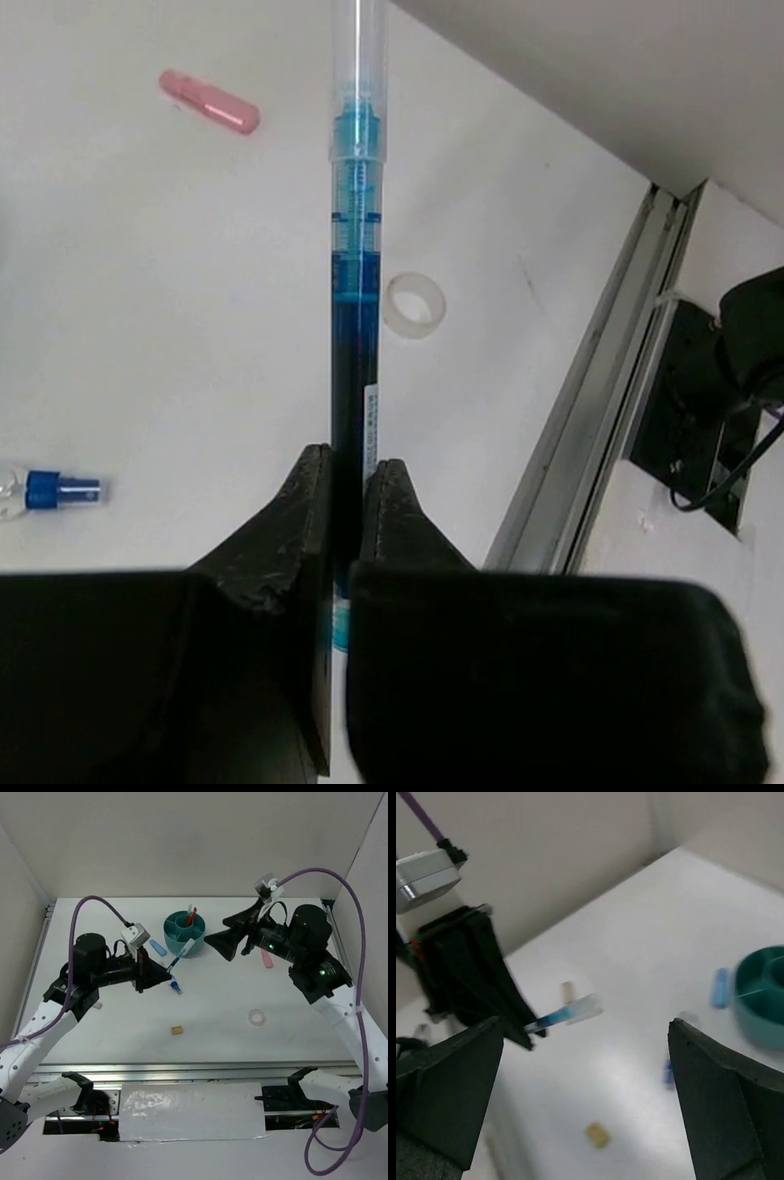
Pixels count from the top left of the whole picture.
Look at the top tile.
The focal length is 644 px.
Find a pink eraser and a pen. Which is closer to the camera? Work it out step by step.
Pink eraser: at (206, 101), depth: about 53.6 cm
Pen: at (351, 245), depth: about 12.1 cm
Comparison: 12.1 < 53.6
Closer: pen
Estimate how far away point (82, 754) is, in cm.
2.8
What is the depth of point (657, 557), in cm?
49.4
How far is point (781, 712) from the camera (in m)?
0.477
